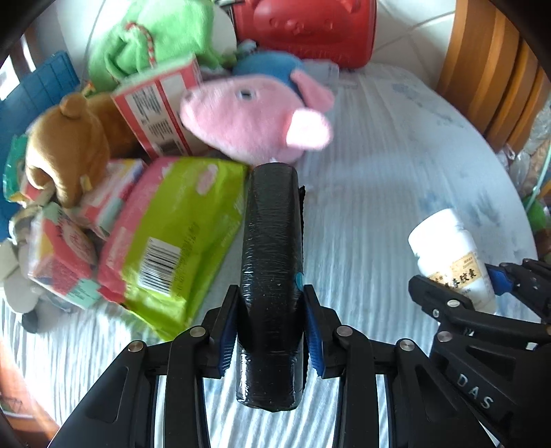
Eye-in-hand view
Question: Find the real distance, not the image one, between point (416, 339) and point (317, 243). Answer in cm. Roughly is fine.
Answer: Close to 11 cm.

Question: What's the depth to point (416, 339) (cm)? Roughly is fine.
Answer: Its depth is about 12 cm.

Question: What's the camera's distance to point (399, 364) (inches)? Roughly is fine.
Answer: It's 2 in away.

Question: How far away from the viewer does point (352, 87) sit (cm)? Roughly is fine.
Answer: Somewhere near 30 cm.

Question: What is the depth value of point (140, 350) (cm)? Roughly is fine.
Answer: Roughly 6 cm.

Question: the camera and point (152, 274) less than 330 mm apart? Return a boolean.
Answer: true

